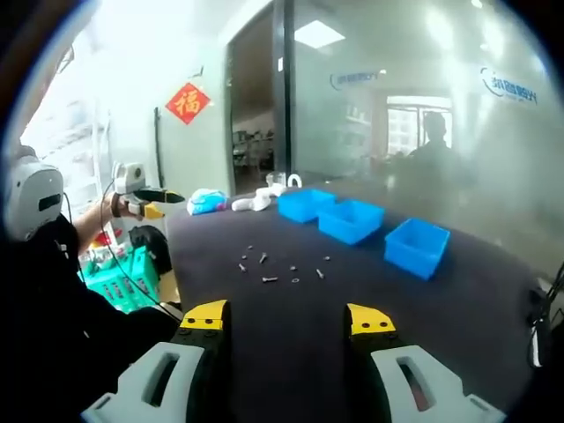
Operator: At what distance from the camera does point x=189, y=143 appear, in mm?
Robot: 1461 millimetres
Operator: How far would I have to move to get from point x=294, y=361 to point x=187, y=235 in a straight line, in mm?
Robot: 431 millimetres
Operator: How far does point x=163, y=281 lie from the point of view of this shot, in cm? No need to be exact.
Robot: 124 centimetres
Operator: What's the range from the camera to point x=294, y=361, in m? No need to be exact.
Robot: 0.17 metres
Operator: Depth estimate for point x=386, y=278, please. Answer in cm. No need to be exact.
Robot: 29 centimetres
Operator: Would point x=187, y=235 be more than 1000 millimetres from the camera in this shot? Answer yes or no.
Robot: No
